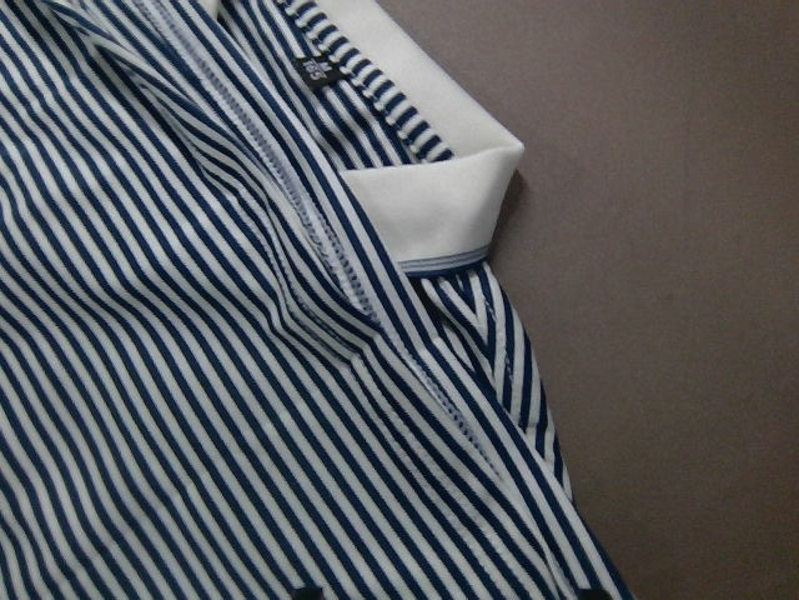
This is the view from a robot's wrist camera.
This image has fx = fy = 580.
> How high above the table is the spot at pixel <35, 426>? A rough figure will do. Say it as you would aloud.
Zero centimetres
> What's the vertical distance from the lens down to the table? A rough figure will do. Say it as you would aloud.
Twenty centimetres
